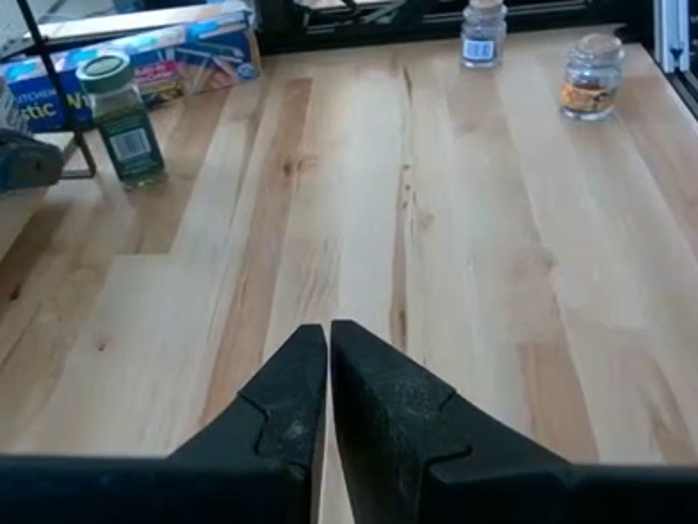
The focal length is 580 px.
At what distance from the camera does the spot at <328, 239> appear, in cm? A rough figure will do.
43 cm.
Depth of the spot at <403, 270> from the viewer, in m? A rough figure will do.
0.40 m.
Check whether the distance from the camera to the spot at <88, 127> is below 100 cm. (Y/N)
Y.
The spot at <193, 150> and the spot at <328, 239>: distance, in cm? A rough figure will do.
19 cm.
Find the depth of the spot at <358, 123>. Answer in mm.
536 mm.
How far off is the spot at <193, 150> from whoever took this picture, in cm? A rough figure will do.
53 cm.
